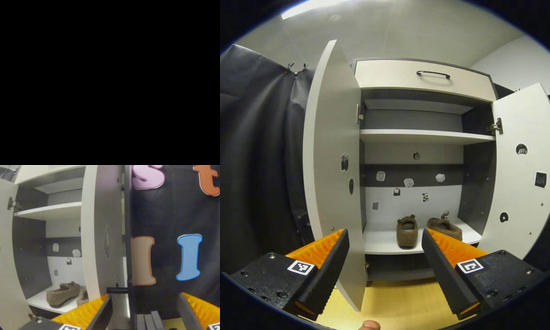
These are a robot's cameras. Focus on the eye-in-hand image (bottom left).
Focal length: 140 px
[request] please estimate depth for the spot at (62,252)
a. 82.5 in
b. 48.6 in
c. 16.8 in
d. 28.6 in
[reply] d. 28.6 in
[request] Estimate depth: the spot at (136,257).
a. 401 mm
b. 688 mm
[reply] b. 688 mm
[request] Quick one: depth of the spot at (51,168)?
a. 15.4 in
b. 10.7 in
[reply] a. 15.4 in
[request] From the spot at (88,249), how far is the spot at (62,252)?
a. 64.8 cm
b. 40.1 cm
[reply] a. 64.8 cm
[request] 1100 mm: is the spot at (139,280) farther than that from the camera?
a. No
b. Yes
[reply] a. No
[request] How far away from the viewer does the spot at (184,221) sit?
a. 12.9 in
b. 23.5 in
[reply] b. 23.5 in
